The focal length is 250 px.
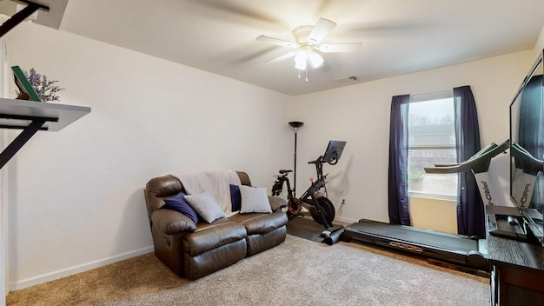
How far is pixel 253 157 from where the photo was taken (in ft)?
15.1

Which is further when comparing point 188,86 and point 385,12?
point 188,86

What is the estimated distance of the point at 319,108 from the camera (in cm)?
503

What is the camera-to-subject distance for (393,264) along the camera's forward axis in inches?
111

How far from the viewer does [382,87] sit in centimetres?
420

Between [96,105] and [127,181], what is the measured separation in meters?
0.91

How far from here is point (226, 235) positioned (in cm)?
265

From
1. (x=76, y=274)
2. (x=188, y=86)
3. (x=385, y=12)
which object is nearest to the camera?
(x=385, y=12)

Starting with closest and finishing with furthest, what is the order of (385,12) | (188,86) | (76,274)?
(385,12), (76,274), (188,86)

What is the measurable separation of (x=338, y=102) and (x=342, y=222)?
2.22m

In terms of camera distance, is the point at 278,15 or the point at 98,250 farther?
the point at 98,250

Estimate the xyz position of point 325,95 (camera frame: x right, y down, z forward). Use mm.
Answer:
(1045, -1130, 4942)

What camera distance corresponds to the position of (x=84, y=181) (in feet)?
8.85

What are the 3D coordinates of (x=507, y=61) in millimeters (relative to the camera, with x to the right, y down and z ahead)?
(2929, -1142, 3158)

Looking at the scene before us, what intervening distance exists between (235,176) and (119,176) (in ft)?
4.93

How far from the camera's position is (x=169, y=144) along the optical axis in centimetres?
340

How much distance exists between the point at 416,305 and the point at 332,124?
330cm

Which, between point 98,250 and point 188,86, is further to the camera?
point 188,86

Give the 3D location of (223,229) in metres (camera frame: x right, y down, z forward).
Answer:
(-0.51, 0.82, 2.68)

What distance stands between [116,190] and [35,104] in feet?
7.76

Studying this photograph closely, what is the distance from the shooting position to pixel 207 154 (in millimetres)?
3854

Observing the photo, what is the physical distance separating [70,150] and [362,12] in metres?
3.15

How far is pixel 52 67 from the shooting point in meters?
2.50
